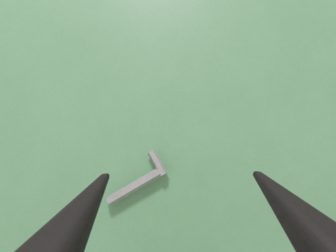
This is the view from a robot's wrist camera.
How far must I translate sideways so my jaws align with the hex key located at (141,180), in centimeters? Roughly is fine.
Just about 3 cm left.
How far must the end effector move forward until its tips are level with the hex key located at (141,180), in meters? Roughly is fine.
Roughly 0.06 m.
